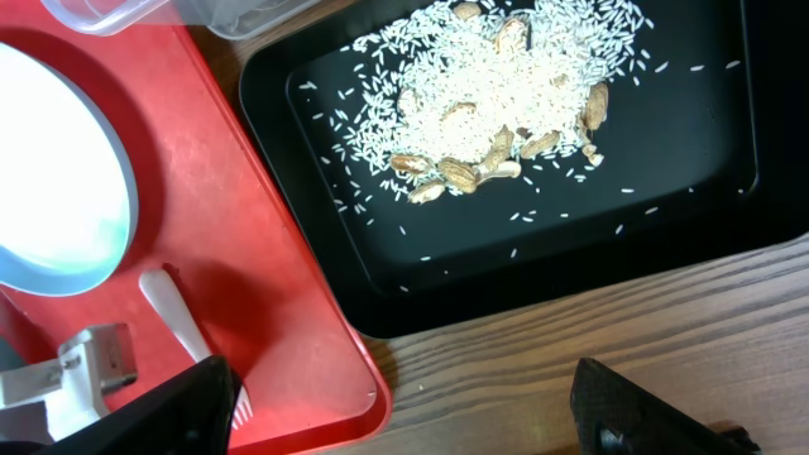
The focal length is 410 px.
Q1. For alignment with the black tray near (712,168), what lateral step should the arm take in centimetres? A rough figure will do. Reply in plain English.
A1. Approximately 18 centimeters to the right.

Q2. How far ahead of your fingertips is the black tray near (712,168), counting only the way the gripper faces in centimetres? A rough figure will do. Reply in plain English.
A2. Close to 16 centimeters.

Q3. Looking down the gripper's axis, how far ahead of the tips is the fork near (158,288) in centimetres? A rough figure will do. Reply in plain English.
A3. 19 centimeters from the fingertips.

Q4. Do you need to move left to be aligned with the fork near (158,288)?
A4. Yes

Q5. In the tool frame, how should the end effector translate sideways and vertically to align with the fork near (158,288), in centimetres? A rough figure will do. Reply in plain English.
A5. Move 19 centimeters to the left and 10 centimeters down.

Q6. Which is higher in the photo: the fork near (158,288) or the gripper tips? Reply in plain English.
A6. The fork near (158,288) is higher in the photo.

